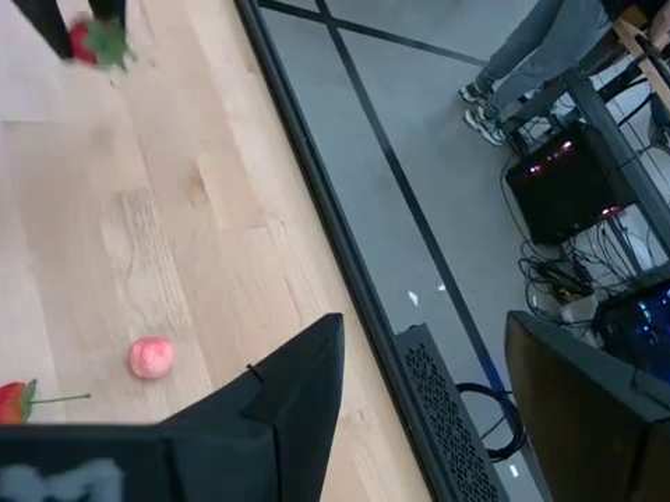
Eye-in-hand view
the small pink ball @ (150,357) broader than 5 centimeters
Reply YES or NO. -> NO
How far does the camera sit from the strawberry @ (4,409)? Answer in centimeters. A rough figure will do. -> 26 centimeters, roughly.
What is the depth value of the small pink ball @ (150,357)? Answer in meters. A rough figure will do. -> It's about 0.31 meters away.
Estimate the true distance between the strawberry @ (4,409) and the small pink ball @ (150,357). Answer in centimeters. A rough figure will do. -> 8 centimeters or so.
